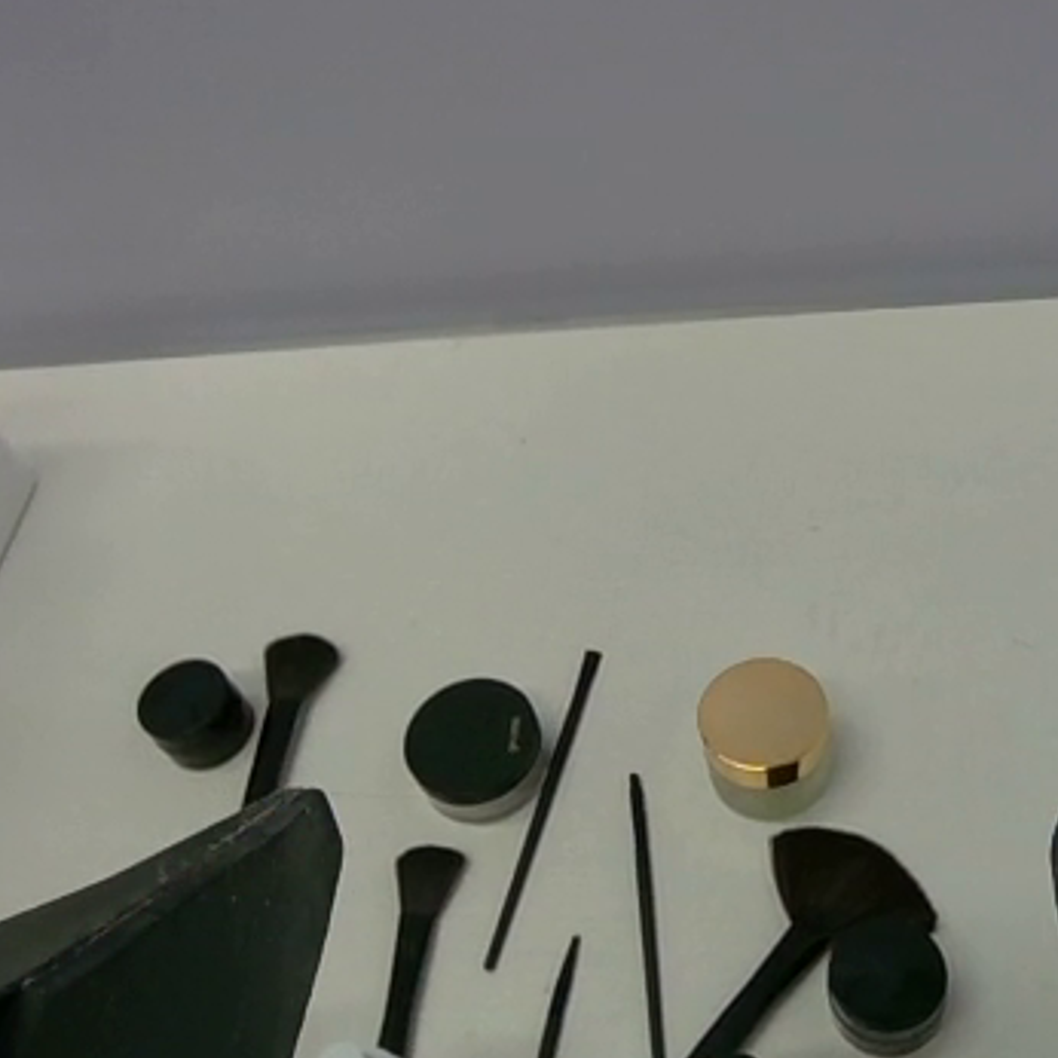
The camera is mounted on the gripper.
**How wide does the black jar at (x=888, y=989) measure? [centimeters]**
roughly 4.4 centimeters

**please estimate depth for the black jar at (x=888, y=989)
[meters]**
roughly 0.449 meters

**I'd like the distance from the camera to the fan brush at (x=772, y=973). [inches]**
roughly 18.9 inches

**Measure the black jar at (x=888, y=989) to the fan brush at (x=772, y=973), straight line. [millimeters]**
roughly 52 millimeters

